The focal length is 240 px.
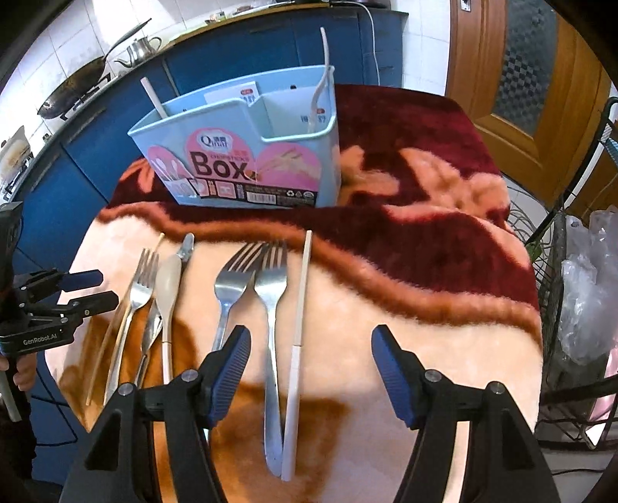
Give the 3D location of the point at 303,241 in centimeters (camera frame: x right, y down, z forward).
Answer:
(-0.5, -0.8, 18.2)

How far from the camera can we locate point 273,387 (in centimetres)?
12.7

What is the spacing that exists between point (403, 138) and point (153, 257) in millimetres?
302

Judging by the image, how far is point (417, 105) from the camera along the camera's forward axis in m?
0.293

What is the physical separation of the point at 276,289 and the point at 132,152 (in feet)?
2.407

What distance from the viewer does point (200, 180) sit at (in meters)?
0.194

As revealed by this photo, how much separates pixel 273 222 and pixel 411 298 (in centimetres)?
12.5

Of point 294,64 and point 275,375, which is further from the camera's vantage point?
point 294,64

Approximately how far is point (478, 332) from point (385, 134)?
23.3 centimetres

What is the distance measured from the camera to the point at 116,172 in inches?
20.99

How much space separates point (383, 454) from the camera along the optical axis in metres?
0.094

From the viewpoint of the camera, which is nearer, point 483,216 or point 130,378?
point 130,378

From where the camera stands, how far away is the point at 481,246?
153 millimetres

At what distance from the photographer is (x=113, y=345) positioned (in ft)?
0.519

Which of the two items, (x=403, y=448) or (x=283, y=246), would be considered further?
(x=283, y=246)

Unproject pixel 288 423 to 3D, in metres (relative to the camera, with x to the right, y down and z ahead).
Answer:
(-0.012, 0.098, 0.110)

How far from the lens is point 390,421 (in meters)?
0.107

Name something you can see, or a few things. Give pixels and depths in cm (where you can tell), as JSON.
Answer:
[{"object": "wok", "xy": [73, 92]}, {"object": "white chopstick", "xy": [299, 329], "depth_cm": 14.5}, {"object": "wooden door", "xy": [521, 77]}, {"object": "light blue utensil box", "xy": [239, 154], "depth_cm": 16.2}]
